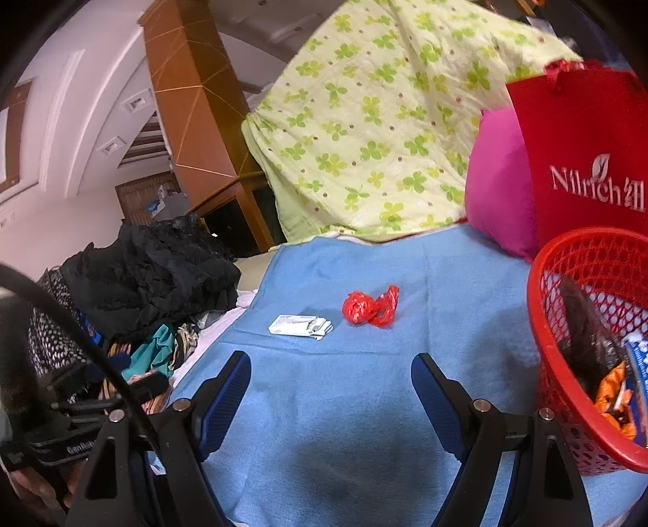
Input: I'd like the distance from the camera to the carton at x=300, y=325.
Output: about 18.7 in
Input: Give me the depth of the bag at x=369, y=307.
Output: about 16.2 in
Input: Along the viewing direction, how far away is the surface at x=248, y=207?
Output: about 42.8 in
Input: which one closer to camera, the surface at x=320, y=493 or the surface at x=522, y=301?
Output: the surface at x=320, y=493
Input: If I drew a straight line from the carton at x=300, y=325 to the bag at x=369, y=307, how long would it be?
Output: about 5.7 in
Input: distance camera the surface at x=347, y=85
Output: about 33.5 in
